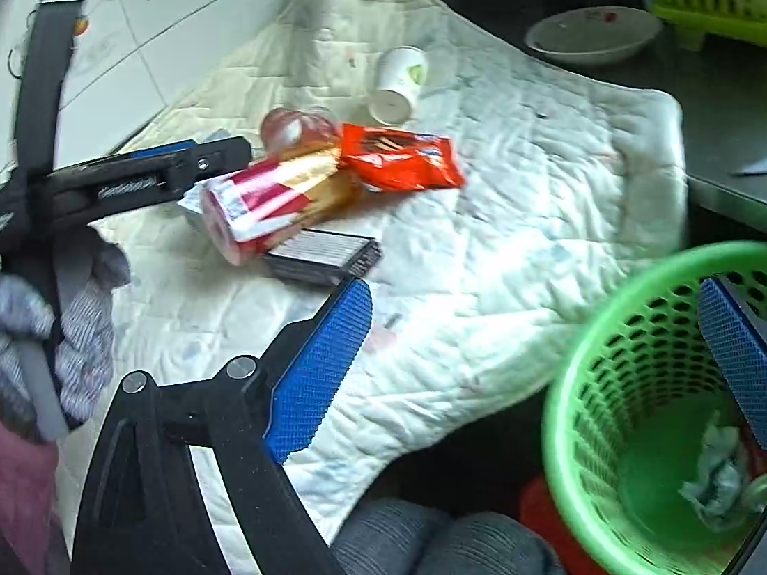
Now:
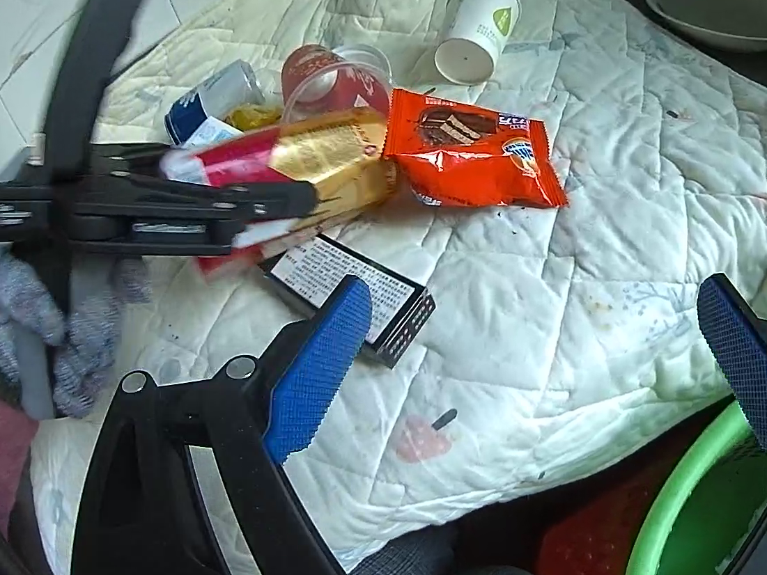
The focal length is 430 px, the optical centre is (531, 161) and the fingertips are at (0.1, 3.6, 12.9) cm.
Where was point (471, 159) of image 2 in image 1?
[398, 159]
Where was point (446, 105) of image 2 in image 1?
[379, 131]
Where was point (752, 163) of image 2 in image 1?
[596, 135]
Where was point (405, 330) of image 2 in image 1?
[362, 266]
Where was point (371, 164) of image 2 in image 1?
[336, 174]
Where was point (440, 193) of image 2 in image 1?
[380, 182]
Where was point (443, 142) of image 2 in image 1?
[378, 151]
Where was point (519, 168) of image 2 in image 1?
[430, 163]
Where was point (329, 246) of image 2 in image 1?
[311, 231]
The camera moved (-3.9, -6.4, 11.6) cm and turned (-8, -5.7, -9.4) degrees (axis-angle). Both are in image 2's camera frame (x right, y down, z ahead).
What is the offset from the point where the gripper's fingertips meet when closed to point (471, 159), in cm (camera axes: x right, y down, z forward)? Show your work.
In image 1: (398, 159)
Lens distortion: small
Without the rotation = (398, 159) rotated by (8, 5.7, 9.4) degrees = (449, 81)
Disparity in y = 81 − 159 = -78 px
Pixels from centre = 81 − 161 = -80 px
Depth = (focal length × move down − pixels from centre × move ahead) ÷ disparity = (430 × (-6.4) − (-80) × 11.6) ÷ (-78) = (-2752 − (-928)) ÷ (-78) = -1824 ÷ (-78) = 23.4 cm
Right of the camera = (x − centre x) × depth ÷ focal length = (471 − 531) × 23.4 ÷ 430 = -3.3 cm
Down from the camera = (y − centre y) × depth ÷ focal length = (159 − 161) × 23.4 ÷ 430 = -0.1 cm
Offset = (right, down, depth) − fingertips = (-3.3, -0.1, 23.4) − (0.1, 3.6, 12.9) = (-3.4, -3.7, 10.5) cm
Would closing now pinch that exact spot? no
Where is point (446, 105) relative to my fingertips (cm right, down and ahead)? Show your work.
In image 1: (379, 131)
Lens distortion: small
Without the rotation = (379, 131) rotated by (8, 5.7, 9.4) degrees = (434, 51)
Disparity in y = 51 − 105 = -54 px
Pixels from centre = 51 − 161 = -110 px
Depth = (focal length × move down − pixels from centre × move ahead) ÷ disparity = (430 × (-6.4) − (-110) × 11.6) ÷ (-54) = (-2752 − (-1276)) ÷ (-54) = -1476 ÷ (-54) = 27.3 cm
Right of the camera = (x − centre x) × depth ÷ focal length = (446 − 531) × 27.3 ÷ 430 = -5.4 cm
Down from the camera = (y − centre y) × depth ÷ focal length = (105 − 161) × 27.3 ÷ 430 = -3.6 cm
Offset = (right, down, depth) − fingertips = (-5.4, -3.6, 27.3) − (0.1, 3.6, 12.9) = (-5.5, -7.2, 14.4) cm
Would closing now pinch that exact spot? no
